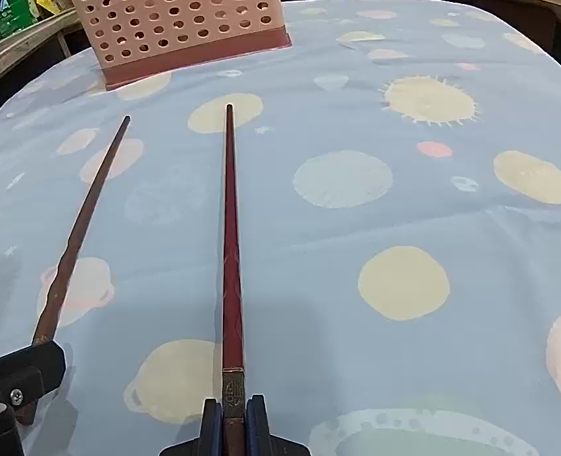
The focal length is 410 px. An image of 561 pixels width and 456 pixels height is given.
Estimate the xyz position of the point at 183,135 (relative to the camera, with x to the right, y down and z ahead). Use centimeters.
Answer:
(-6.2, -6.2, 25.9)

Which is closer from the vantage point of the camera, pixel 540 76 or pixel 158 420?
pixel 158 420

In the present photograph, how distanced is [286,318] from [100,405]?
0.252 feet

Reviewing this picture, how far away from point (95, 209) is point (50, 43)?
610mm

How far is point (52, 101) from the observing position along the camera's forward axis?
0.399 meters

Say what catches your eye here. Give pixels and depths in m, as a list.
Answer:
- pink perforated utensil basket (174, 2): 0.314 m
- red chopstick (231, 237): 0.178 m

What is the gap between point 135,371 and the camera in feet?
0.450

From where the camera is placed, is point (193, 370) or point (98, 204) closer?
point (193, 370)

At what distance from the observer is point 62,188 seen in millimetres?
244

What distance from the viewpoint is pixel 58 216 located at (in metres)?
0.220

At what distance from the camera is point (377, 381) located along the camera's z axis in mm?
123

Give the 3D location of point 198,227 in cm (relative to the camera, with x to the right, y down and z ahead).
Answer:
(-3.8, -0.1, 19.0)

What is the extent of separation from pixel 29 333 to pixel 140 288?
0.196 feet

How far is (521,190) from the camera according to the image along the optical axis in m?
0.181

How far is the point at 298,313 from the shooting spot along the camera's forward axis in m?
0.147

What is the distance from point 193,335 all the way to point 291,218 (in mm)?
70

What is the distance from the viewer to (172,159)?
0.239m

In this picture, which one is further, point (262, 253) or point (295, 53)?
point (295, 53)
